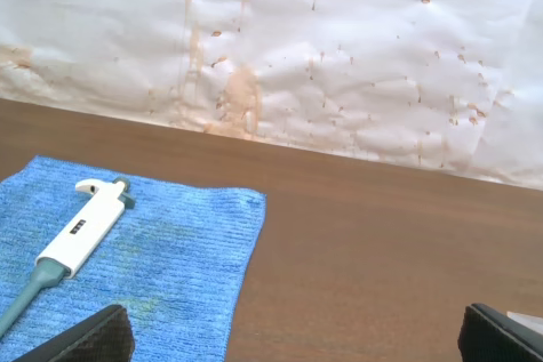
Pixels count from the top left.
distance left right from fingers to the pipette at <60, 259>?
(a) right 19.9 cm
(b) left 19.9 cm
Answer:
b
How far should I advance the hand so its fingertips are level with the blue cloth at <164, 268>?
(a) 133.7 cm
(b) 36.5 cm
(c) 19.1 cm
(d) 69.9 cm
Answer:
c
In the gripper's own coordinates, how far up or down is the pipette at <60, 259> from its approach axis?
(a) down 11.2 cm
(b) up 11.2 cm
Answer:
a
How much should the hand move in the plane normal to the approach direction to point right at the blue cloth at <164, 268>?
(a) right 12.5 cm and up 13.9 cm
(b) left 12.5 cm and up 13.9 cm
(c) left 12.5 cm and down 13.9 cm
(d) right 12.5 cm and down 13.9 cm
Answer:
c
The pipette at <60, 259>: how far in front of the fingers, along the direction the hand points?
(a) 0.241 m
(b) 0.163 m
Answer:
b
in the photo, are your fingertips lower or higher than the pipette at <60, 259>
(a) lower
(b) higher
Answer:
a
